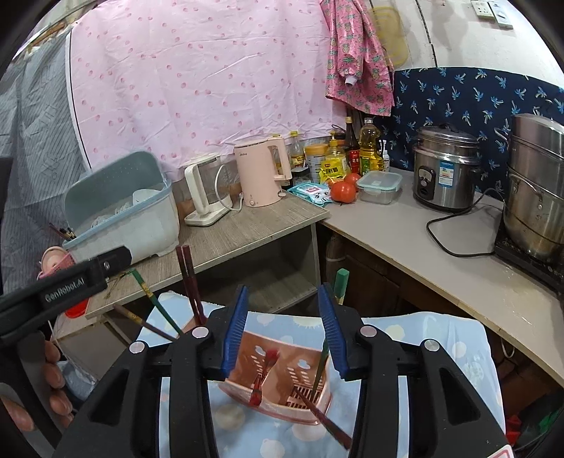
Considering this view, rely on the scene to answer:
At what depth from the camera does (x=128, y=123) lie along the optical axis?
0.558 m

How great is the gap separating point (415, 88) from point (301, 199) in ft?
2.375

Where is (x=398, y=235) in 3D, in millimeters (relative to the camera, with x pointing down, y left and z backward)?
(-4, -305, -526)

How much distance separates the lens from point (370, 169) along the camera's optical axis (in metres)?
0.827

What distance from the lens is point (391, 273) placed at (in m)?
0.641

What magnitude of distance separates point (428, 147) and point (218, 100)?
2.492 ft

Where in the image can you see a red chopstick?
(259, 378)

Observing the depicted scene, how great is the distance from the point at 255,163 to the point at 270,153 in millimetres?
66

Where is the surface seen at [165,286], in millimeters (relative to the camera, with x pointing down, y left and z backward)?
(132, 313, -511)

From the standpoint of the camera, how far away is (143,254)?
0.548 meters

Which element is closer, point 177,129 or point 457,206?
point 457,206

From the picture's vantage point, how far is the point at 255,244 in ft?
1.890

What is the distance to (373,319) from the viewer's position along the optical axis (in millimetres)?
343

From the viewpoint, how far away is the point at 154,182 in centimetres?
64.2

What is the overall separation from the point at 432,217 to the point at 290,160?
63.6 centimetres

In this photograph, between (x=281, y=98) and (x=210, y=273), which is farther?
(x=210, y=273)

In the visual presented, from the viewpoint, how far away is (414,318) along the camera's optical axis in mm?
316

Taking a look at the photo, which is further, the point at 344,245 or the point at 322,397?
the point at 344,245
